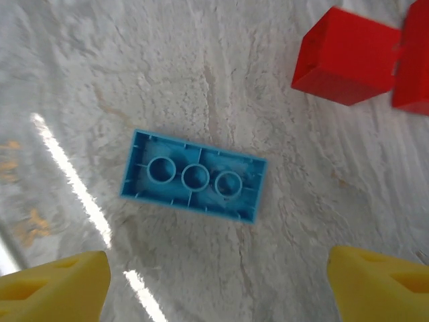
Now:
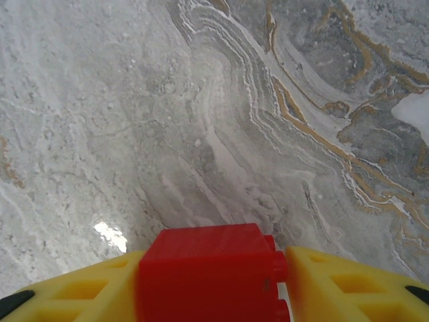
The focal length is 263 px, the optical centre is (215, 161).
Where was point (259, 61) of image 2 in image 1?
out of view
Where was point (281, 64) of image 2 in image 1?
out of view
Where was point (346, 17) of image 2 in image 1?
out of view
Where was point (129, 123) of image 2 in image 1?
out of view
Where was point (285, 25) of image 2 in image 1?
out of view
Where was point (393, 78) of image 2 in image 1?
out of view
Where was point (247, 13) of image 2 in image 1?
out of view
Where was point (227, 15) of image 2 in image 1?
out of view
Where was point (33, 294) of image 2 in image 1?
on the gripper
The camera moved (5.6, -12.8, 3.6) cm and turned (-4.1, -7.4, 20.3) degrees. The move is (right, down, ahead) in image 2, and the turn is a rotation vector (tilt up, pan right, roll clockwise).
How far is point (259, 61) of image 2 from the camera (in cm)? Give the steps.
Same point in image 1: out of view, so can't triangulate
Depth ≈ 10.2 cm
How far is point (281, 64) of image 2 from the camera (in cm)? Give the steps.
Same point in image 1: out of view, so can't triangulate
Depth ≈ 10.2 cm
